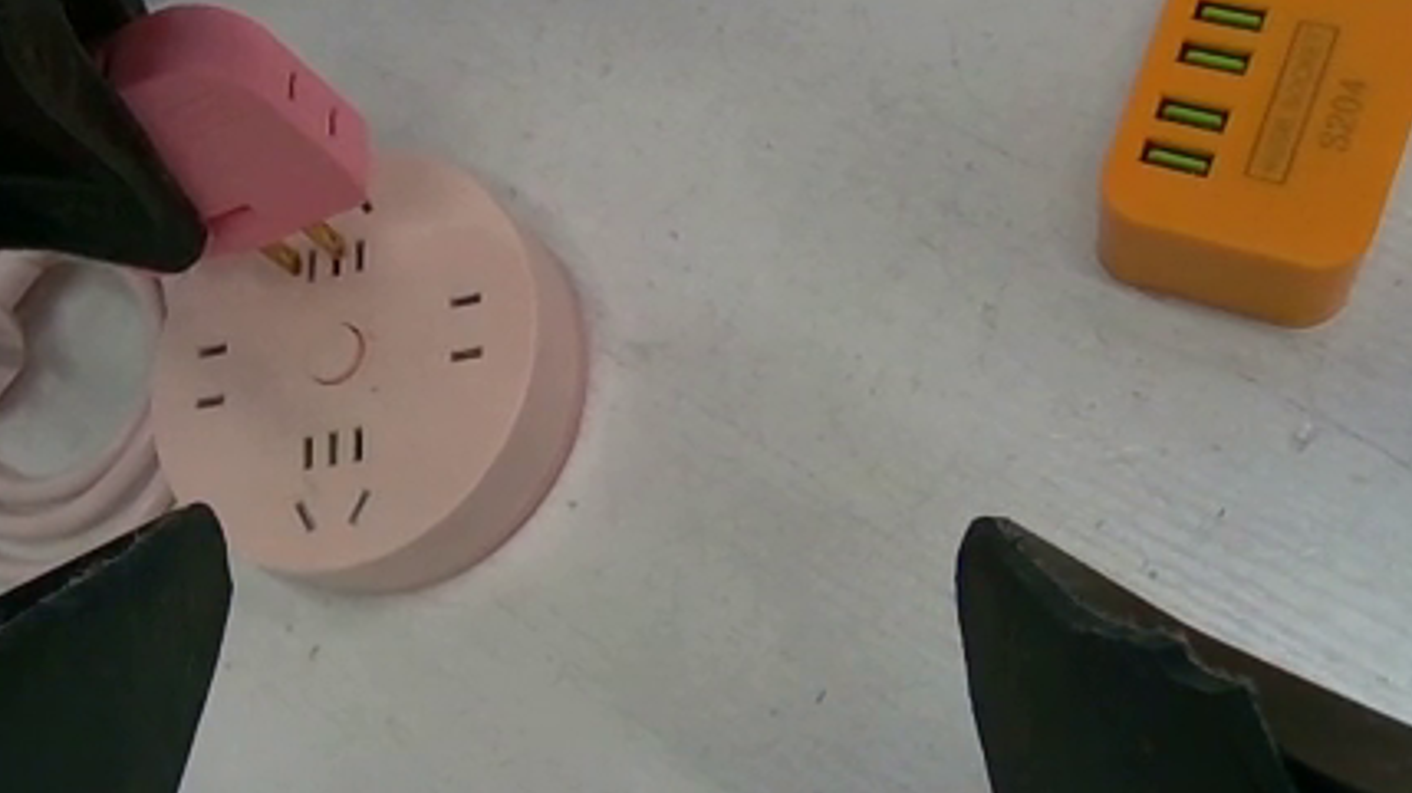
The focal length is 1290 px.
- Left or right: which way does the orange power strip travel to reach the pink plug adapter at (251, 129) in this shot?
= left
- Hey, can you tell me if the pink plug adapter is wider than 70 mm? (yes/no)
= No
